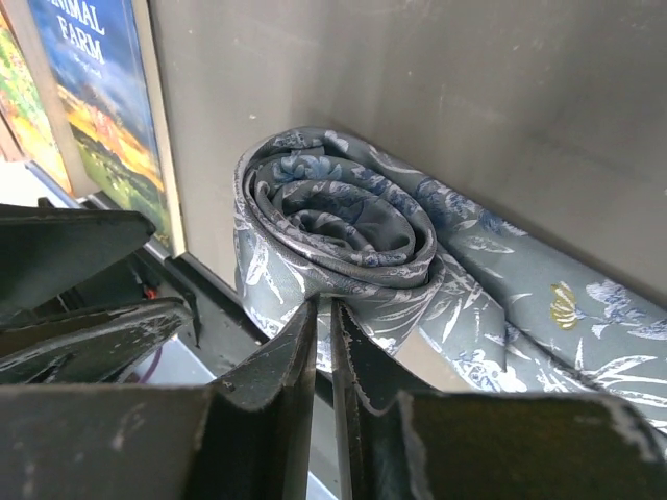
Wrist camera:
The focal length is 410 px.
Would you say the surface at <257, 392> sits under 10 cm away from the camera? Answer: Yep.
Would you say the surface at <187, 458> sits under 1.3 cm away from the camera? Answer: Nope.
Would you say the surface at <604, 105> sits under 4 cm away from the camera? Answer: Nope.
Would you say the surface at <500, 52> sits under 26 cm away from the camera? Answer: Yep.
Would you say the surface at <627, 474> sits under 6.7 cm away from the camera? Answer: Yep.
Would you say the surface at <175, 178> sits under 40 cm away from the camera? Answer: Yep.
